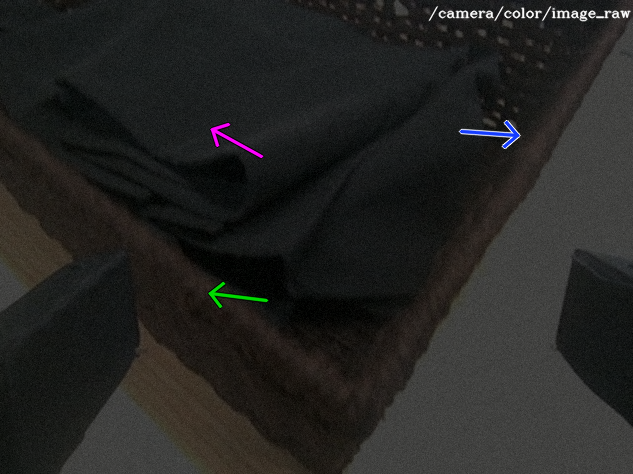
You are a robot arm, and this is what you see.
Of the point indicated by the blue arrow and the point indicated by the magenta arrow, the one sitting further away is the point indicated by the blue arrow.
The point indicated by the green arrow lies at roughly 0.113 metres from the camera.
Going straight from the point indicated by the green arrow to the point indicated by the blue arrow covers 0.271 metres.
